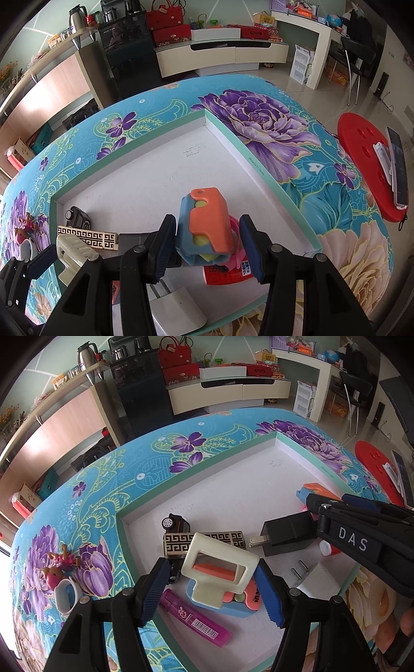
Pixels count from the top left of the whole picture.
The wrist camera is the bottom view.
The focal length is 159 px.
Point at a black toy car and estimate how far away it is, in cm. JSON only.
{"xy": [176, 523], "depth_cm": 15.9}
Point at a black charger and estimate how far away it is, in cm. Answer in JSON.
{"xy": [287, 534], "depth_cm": 13.3}
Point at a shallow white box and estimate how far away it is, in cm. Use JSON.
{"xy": [233, 496], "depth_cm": 20.7}
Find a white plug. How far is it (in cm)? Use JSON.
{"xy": [315, 581], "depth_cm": 11.8}
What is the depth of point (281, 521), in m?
0.140
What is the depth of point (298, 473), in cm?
21.9
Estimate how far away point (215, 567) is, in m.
0.141
